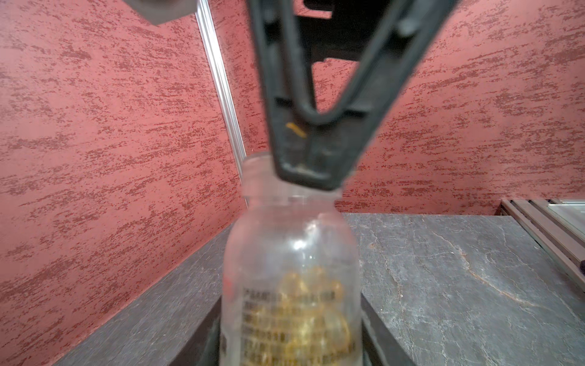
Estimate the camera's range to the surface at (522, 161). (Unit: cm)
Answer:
Roughly 44.8 cm
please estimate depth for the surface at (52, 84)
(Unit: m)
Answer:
Roughly 0.357 m
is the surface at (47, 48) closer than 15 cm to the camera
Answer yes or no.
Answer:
No
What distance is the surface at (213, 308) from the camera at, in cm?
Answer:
Roughly 8.0 cm
